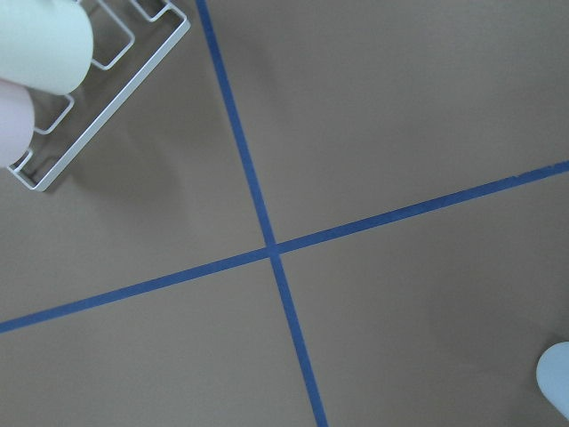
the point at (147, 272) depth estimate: 0.40 m
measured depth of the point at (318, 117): 0.40 m
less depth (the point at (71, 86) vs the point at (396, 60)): the point at (71, 86)
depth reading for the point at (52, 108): 0.42 m
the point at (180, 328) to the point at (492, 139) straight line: 0.34 m
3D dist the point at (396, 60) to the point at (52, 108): 0.34 m
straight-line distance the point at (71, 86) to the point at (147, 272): 0.18 m
